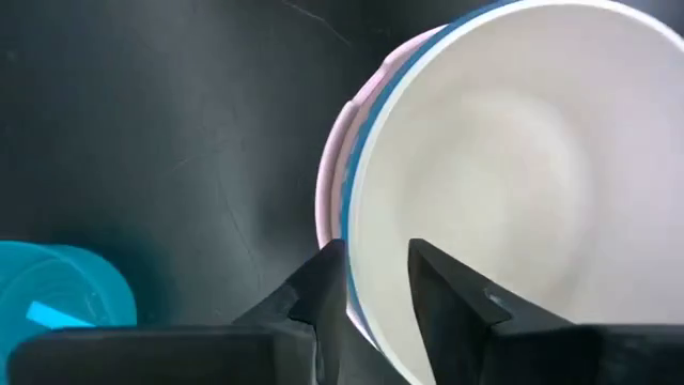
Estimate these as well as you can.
The lateral correction needed for the blue bowl at x=65, y=290 is to the left.
The left-right offset of the white bowl at x=516, y=159 with respect to the end effector is 8.7 cm to the right.
The vertical component of the blue bowl at x=65, y=290's offset from the gripper axis, in the wrist image, is 7.6 cm down.
From the viewpoint of this photo, the blue bowl at x=65, y=290 is 21.9 cm away.
